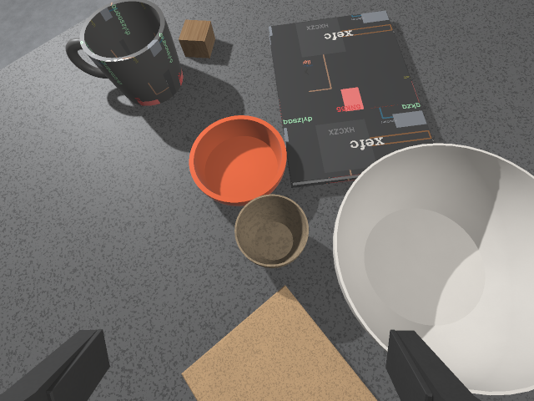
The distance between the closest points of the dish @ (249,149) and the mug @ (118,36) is 2.9 in.
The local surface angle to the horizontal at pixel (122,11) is 88 degrees.
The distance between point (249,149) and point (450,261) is 7.8 in.
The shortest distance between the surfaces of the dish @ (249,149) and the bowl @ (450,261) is 2.3 in.
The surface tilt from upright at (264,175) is 90 degrees.
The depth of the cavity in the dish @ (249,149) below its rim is 0.8 in.
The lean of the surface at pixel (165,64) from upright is 5 degrees.
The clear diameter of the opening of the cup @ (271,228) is 2.0 in.
